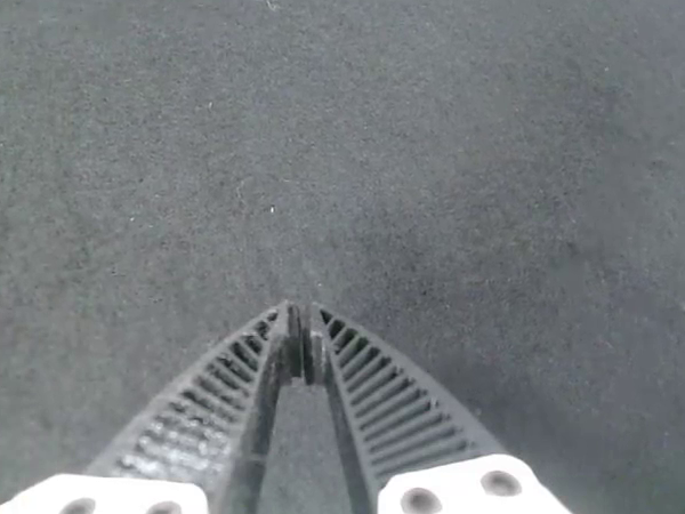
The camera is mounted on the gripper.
> what depth is point <87, 399> at
In mm, please.
The range from the camera to point <87, 399> is 164 mm.
> Camera-to-point <252, 78> range (mm)?
The distance between the lens and point <252, 78> is 193 mm.
> Depth of point <662, 344> from the viewer (mm)?
In this image, the depth of point <662, 344> is roughly 160 mm.
> What is the distance between the camera and point <71, 224> (mm)?
The camera is separated from point <71, 224> by 180 mm.
> How far away from the viewer does point <201, 243> sit (mm)?
The camera sees point <201, 243> at a depth of 176 mm.
